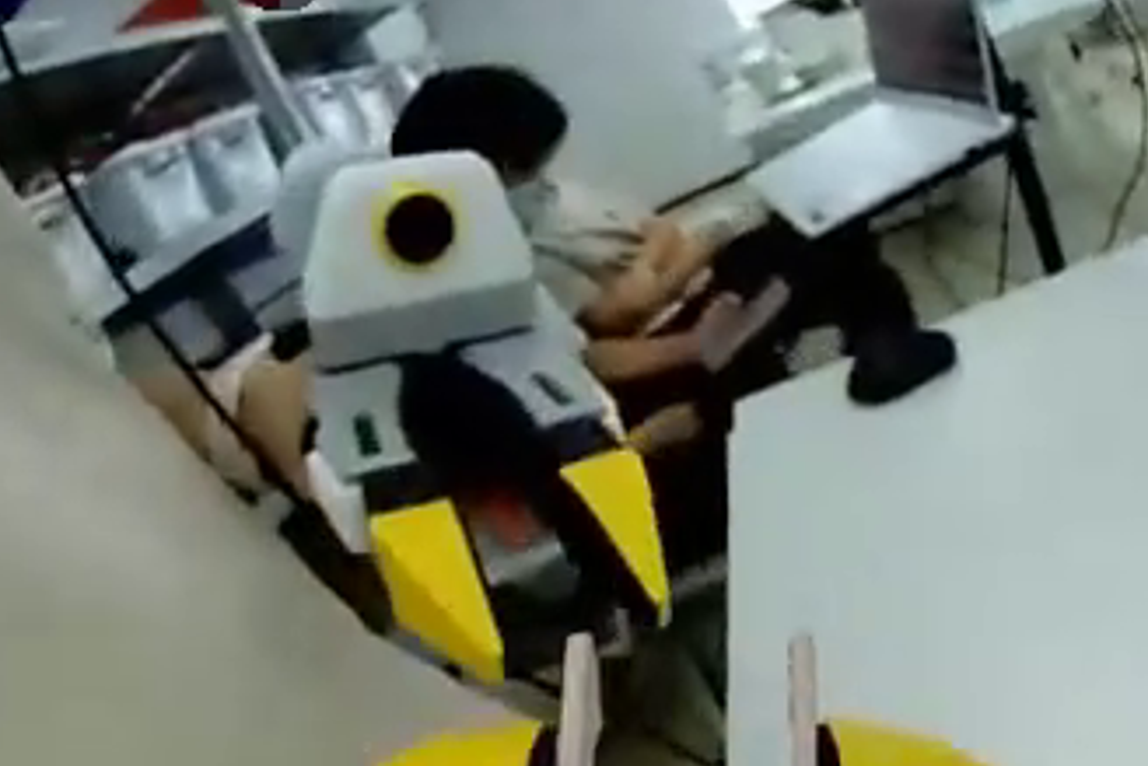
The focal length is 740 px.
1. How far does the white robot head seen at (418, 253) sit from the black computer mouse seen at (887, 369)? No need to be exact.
18 inches.
